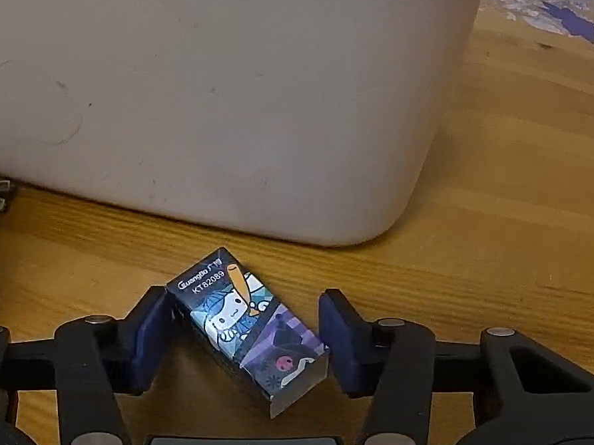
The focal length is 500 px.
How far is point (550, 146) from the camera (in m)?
0.24
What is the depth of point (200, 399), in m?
0.15
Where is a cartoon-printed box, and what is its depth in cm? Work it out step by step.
Location: (258, 339)
Edges: (219, 354), (278, 301)
Size in pixels = sqrt((278 - 219)**2 + (354 - 301)**2) = 79 px
Real size ~ 2.1 cm
Depth = focal length * real size / size in pixels = 500 * 2.1 / 79 = 13.3 cm
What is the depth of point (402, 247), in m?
0.19
